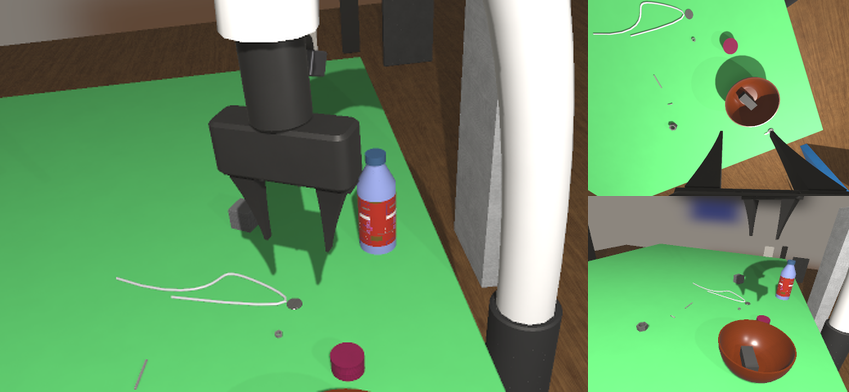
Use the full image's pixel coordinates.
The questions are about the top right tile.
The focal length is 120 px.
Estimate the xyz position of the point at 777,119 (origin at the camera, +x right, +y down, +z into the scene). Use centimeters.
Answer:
(22.8, 8.4, 43.8)

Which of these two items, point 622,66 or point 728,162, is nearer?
point 622,66

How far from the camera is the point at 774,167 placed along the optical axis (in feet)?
5.766

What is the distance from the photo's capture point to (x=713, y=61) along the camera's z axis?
0.372 metres

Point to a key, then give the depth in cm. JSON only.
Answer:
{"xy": [769, 131], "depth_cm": 45.5}

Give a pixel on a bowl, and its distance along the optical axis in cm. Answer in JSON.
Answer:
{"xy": [759, 95], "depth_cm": 40.0}

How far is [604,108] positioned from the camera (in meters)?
0.454

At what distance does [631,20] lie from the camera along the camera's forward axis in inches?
13.51

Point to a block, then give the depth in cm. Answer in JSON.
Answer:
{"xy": [747, 100], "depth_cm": 38.1}

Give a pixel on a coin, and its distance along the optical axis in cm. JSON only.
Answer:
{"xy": [689, 14], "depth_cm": 32.8}

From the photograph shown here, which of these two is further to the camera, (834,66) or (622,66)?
(834,66)

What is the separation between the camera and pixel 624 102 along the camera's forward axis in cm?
44.0

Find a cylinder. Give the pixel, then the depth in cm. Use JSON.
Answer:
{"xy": [730, 46], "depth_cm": 33.2}

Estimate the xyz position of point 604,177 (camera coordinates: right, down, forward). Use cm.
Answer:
(-58.2, 41.0, 60.5)

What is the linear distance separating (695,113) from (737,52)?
261 mm

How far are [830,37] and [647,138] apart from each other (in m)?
1.671

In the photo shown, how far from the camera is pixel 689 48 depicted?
0.361 m

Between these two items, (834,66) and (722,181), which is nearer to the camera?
(834,66)

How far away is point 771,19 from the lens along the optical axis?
12.76 inches

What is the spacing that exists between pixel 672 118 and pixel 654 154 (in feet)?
0.740

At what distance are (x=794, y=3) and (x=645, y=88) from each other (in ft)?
4.438

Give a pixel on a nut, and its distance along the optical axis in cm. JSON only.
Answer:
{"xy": [671, 127], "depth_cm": 46.6}

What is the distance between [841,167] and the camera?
1.700 metres
